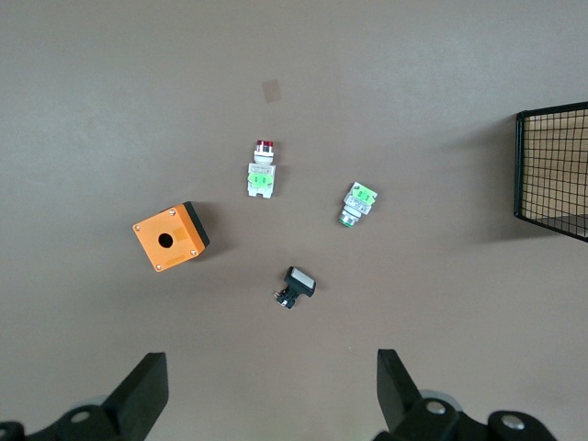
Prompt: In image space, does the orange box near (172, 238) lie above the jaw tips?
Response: Yes.

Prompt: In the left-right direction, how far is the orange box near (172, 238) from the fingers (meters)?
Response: For the orange box near (172, 238): 0.170 m left.

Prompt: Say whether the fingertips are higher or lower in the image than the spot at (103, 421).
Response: The fingertips are higher in the image.

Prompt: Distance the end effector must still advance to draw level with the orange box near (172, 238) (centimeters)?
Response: About 35.0 cm along the axis.

